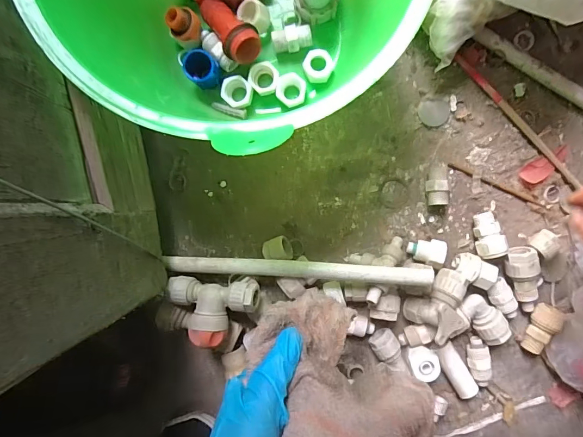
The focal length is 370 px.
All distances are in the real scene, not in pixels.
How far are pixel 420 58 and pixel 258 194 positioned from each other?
0.23m

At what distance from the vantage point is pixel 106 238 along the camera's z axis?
280 mm

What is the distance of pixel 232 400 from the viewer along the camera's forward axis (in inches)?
8.55

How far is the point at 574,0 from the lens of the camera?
0.25m

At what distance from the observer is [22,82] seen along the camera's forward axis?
242 mm

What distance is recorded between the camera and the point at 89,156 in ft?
0.96

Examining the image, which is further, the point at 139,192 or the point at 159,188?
the point at 159,188

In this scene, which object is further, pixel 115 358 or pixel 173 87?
pixel 115 358

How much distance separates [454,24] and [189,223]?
12.86 inches

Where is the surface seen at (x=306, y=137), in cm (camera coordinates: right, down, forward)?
(1.8, -8.7, 40.0)

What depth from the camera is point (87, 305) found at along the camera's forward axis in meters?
0.24

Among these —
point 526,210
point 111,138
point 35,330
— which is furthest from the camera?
point 526,210

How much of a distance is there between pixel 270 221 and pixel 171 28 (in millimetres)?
210

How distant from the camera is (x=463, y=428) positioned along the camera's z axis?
0.40 metres

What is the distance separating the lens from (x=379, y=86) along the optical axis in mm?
391

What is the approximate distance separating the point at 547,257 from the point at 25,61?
468 mm

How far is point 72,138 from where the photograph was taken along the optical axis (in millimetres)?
280

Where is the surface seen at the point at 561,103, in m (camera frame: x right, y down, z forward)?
(0.289, -0.123, 0.377)

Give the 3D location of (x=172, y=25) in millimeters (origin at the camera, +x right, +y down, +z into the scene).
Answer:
(-111, -183, 363)

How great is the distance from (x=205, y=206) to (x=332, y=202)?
0.14 meters

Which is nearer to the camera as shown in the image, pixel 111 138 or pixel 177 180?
pixel 111 138

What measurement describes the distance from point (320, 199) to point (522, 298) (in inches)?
9.47

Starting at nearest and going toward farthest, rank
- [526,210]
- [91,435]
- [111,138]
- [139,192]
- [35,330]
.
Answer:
1. [35,330]
2. [111,138]
3. [139,192]
4. [526,210]
5. [91,435]
